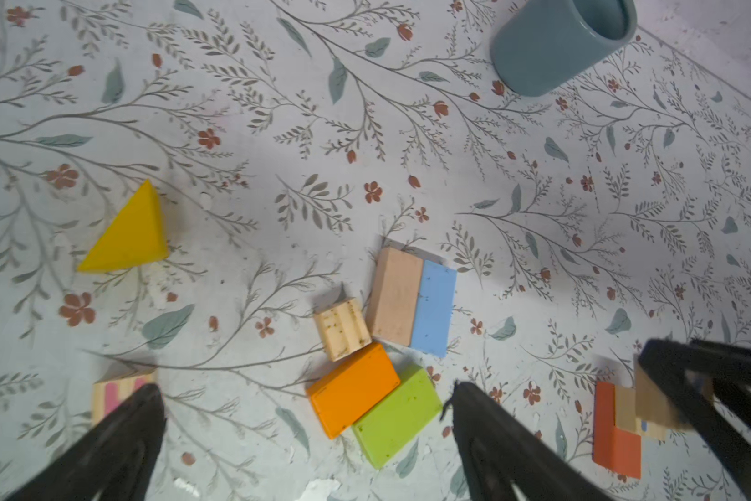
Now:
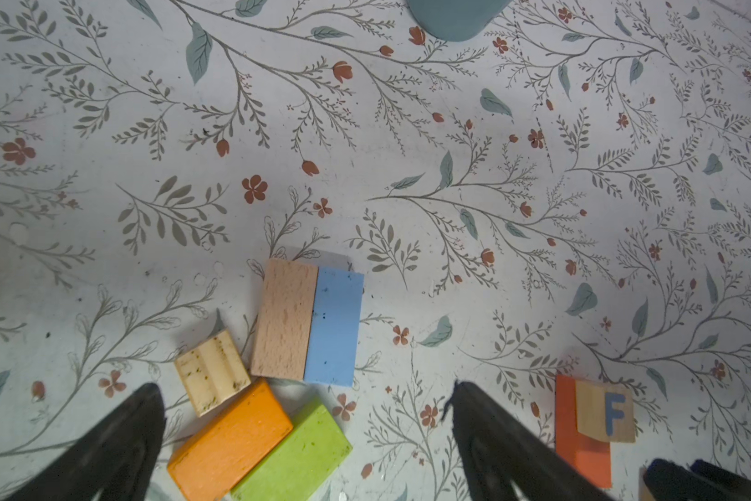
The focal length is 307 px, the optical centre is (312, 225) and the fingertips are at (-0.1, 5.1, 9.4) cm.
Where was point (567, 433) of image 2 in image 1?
[605, 429]
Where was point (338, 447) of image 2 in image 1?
[433, 404]
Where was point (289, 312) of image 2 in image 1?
[401, 291]
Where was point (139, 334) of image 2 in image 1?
[285, 292]
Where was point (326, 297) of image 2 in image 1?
[429, 284]
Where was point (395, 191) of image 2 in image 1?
[477, 209]
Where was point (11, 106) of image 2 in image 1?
[206, 104]
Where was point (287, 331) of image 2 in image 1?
[399, 306]
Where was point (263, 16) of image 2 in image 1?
[385, 58]
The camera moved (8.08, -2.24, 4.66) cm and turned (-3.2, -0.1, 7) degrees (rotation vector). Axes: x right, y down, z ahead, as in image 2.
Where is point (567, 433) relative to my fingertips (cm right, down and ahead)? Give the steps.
In image 1: (605, 429)
Lens distortion: small
With the camera's turn undone = (605, 429) rotated by (3.2, 0.1, -7) degrees = (618, 370)
Parallax in y = 370 - 433 = -63 px
Pixels from centre = 370 - 225 = 145 px
Depth = (focal length * move down - pixels from centre * move ahead) / parallax = (307 * (-2.24) - 145 * 4.66) / (-63) = (-687.68 - 675.7) / (-63) = -1363.38 / (-63) = 21.6 cm
Right of the camera: about 18.1 cm
Down from the camera: about 13.7 cm
From the fingertips = (right, down, depth) - fingertips = (18.1, 13.7, 21.6) - (-0.1, 5.1, 9.4) = (18.2, 8.6, 12.2) cm
Between the fingers? no
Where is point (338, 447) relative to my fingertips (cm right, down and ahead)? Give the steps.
In image 1: (433, 404)
Lens distortion: small
With the camera's turn undone = (433, 404) rotated by (3.2, 0.1, -7) degrees = (449, 366)
Parallax in x = 449 - 338 = 111 px
Pixels from centre = 449 - 312 = 137 px
Depth = (focal length * move right - pixels from centre * move ahead) / parallax = (307 * 8.08 - 137 * 4.66) / 111 = (2480.56 - 638.42) / 111 = 1842.14 / 111 = 16.6 cm
Right of the camera: about 1.5 cm
Down from the camera: about 11.3 cm
From the fingertips = (right, down, depth) - fingertips = (1.5, 11.3, 16.6) - (-0.1, 5.1, 9.4) = (1.6, 6.2, 7.2) cm
Between the fingers? no
